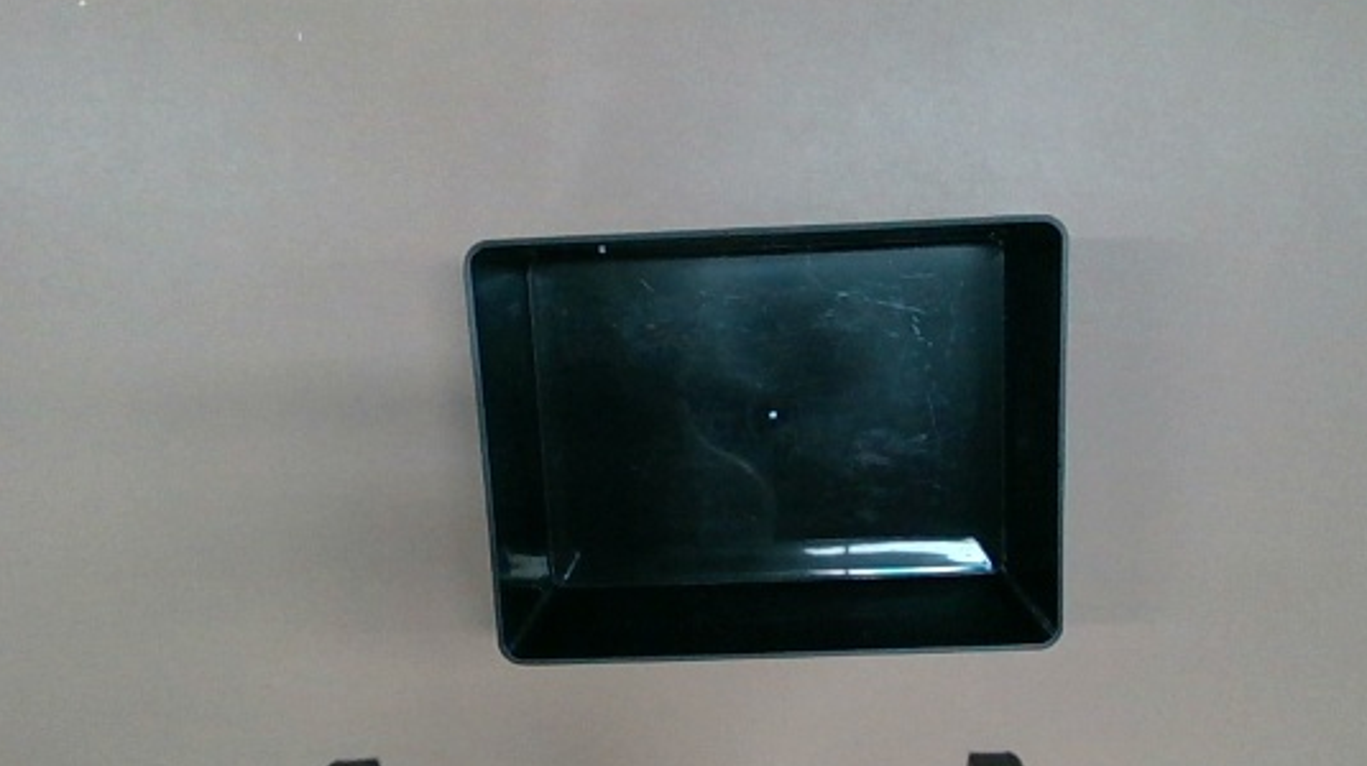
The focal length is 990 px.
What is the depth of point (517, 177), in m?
0.62
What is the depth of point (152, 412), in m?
0.66
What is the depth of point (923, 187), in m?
0.61
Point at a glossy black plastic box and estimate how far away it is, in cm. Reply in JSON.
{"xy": [767, 440], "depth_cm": 63.5}
